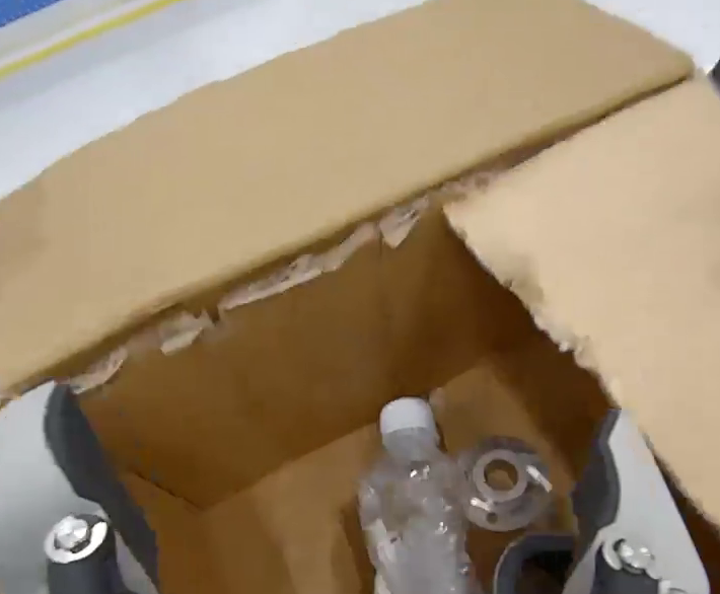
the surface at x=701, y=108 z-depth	20.9 centimetres
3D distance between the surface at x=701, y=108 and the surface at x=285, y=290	18.5 centimetres
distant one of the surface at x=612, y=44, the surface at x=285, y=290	the surface at x=612, y=44
